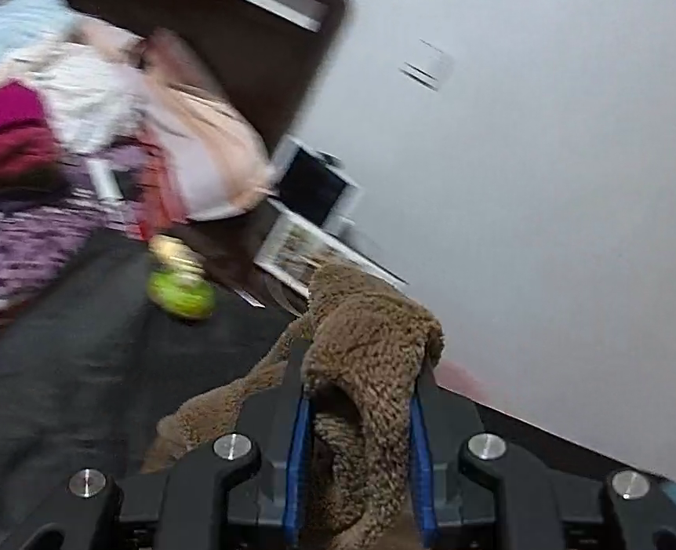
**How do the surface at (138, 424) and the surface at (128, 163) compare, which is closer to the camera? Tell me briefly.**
The surface at (138, 424) is closest.

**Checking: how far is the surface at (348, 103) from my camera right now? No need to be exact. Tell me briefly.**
That's 120 cm.

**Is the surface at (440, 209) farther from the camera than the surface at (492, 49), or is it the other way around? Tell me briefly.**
The surface at (440, 209) is further away.

